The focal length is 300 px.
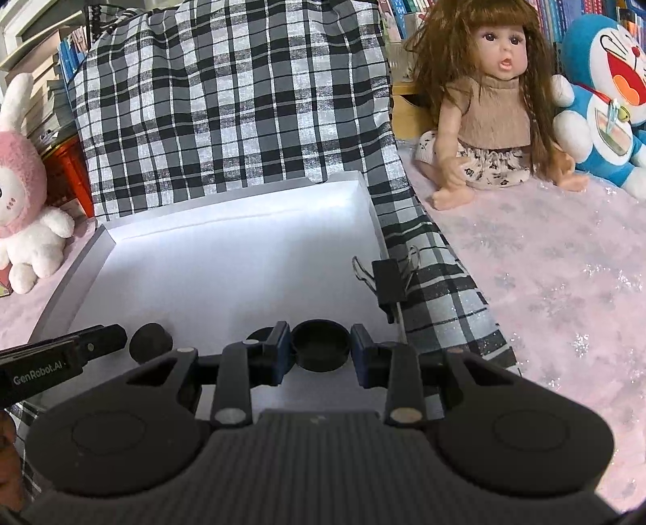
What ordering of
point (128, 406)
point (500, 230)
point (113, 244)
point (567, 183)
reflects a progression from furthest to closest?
point (113, 244) → point (567, 183) → point (500, 230) → point (128, 406)

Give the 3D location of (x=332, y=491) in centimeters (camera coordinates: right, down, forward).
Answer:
(0.2, 3.7, 3.7)

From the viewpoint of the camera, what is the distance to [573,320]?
0.15 metres

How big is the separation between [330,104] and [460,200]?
0.16 metres

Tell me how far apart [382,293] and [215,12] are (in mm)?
343

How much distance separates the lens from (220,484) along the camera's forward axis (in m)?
0.04

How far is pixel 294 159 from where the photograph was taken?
0.31m

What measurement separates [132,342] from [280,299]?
11.9cm

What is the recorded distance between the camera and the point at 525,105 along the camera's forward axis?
0.784 ft

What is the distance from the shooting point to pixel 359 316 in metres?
0.19

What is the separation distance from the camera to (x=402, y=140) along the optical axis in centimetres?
35.5

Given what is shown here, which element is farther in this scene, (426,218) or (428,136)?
(428,136)

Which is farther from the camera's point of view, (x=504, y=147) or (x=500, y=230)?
(x=504, y=147)

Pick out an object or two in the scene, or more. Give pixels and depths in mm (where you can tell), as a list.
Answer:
- long-haired doll (489, 101): 242 mm
- black binder clip (389, 283): 166 mm
- blue plush cat (606, 105)
- pink bench cover (545, 283): 181 mm
- round black cap (321, 350): 158 mm

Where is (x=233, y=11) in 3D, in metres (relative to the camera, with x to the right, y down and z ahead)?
(-0.096, -0.275, 0.241)

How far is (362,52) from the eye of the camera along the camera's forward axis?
0.839 feet

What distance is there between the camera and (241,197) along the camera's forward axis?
28.1cm

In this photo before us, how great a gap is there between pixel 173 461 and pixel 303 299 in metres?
0.17
